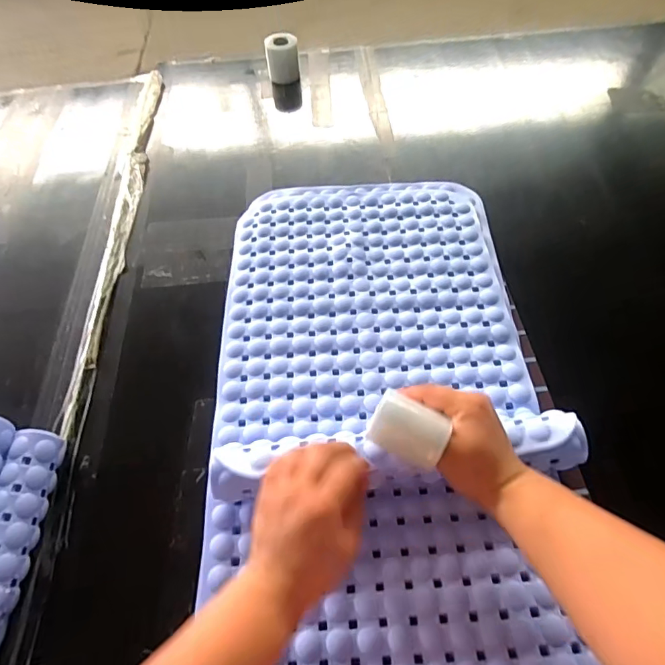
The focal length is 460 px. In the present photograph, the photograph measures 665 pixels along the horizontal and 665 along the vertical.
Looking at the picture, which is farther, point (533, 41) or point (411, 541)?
point (533, 41)

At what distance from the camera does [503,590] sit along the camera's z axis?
1.388ft

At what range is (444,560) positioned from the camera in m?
0.438

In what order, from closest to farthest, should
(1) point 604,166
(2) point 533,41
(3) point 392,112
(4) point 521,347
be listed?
(4) point 521,347 → (1) point 604,166 → (3) point 392,112 → (2) point 533,41

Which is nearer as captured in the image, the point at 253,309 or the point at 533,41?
the point at 253,309

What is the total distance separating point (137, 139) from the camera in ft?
2.810

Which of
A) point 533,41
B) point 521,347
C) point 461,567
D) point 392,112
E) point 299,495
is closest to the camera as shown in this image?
point 299,495

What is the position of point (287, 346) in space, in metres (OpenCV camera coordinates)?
(-0.056, 0.018, 0.572)

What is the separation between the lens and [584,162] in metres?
0.764

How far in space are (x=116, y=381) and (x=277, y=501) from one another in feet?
1.064

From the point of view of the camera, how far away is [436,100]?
895mm

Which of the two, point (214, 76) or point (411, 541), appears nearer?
point (411, 541)

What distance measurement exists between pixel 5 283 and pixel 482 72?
953mm

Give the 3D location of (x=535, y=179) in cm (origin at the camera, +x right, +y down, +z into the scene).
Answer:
(33.4, -25.1, 75.4)

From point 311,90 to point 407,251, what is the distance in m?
0.489

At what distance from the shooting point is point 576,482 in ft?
1.618

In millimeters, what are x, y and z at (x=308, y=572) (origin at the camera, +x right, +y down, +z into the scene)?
(-18, 181, 345)

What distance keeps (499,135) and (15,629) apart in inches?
37.40

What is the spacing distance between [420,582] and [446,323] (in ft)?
0.971

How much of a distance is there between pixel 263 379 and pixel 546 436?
1.022ft

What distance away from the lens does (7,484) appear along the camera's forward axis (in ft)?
1.547

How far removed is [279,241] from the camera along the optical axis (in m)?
0.669

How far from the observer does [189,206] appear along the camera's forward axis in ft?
2.437
